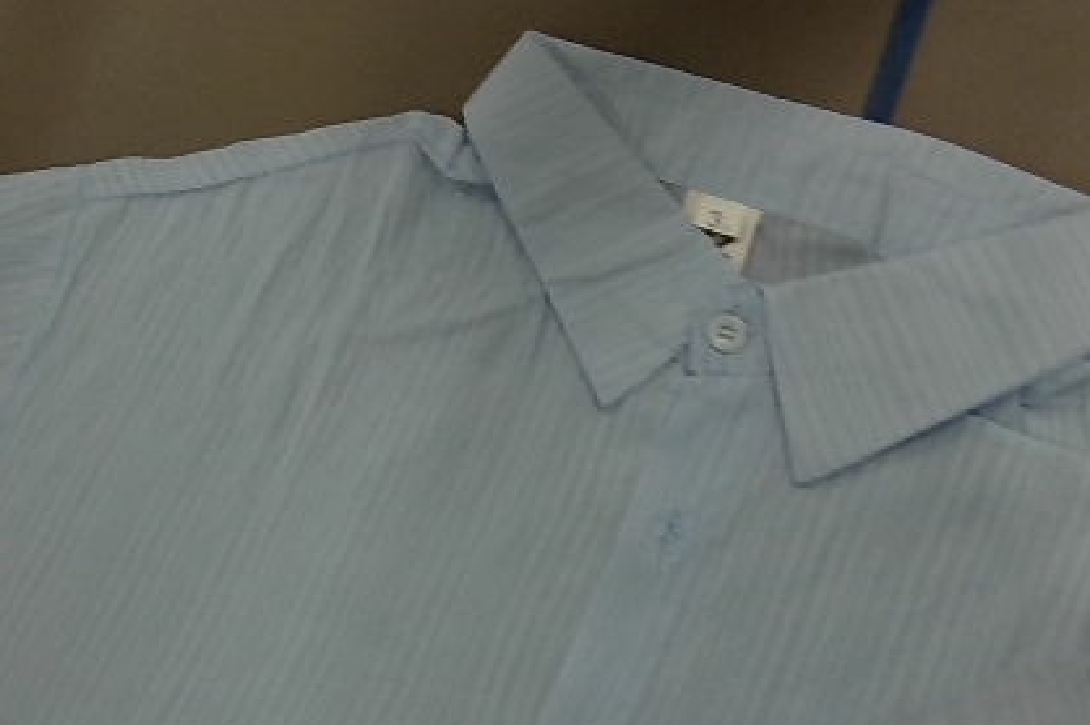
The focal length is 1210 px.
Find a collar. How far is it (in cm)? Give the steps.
Position in the image: (984, 293)
Opposite edges: (507, 215), (1064, 362)
Apparent size = √((1064 - 507)² + (362 - 215)²) = 576 px
Real size ≈ 17.9 cm
Distance from the camera = focal length × real size / apparent size = 1210 × 17.9 / 576 = 37.6 cm
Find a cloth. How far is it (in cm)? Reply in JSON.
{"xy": [322, 559], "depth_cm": 40.7}
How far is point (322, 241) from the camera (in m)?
0.439
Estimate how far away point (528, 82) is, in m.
0.426
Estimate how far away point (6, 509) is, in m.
0.443
